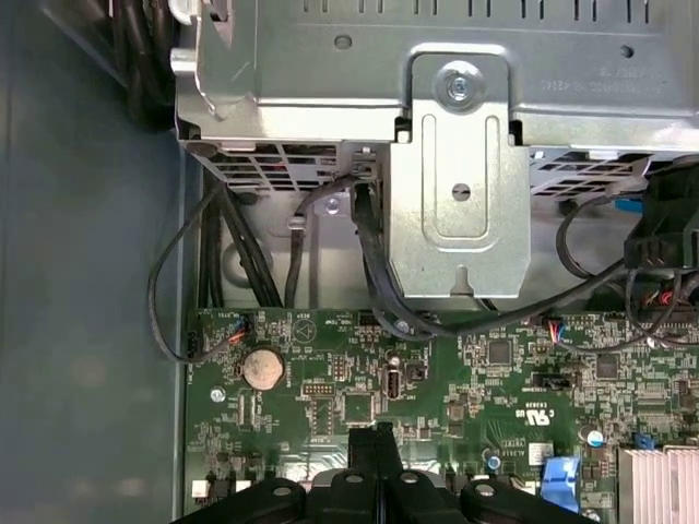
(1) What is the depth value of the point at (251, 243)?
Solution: 234 mm
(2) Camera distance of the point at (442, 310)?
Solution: 229 mm
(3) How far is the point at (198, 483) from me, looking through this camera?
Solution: 202 mm
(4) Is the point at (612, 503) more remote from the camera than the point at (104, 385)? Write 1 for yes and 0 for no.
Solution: 1
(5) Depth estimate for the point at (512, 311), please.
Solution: 222 mm
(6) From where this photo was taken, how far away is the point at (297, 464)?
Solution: 221 mm
